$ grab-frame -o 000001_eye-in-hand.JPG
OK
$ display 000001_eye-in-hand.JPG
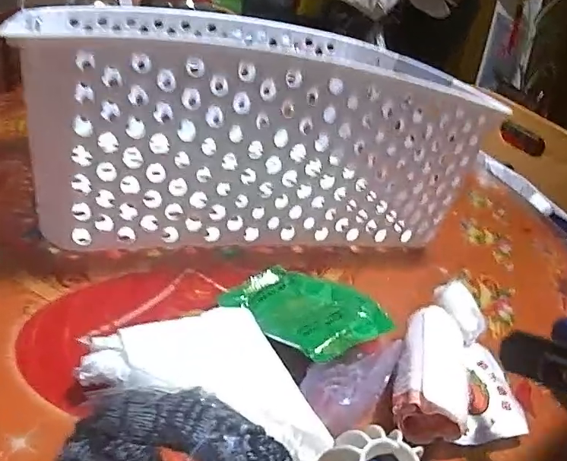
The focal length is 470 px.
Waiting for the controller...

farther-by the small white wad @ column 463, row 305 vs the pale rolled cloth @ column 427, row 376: 8 cm
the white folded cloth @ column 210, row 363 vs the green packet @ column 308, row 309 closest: the white folded cloth
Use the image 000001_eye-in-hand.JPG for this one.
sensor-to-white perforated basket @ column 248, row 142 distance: 23 cm
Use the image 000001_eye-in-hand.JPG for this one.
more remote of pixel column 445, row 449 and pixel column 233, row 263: pixel column 233, row 263
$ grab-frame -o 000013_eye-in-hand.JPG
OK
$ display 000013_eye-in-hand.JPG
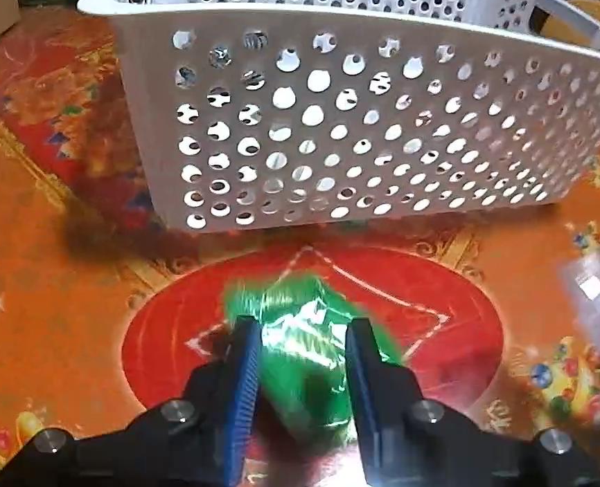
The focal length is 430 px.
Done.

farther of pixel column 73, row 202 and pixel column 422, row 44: pixel column 73, row 202
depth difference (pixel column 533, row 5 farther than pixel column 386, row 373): 20 cm
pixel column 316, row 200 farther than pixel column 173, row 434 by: 14 cm
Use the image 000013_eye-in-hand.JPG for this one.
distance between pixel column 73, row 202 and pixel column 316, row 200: 15 cm
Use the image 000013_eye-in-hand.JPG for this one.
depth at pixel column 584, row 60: 16 cm
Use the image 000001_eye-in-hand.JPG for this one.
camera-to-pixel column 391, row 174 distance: 29 cm
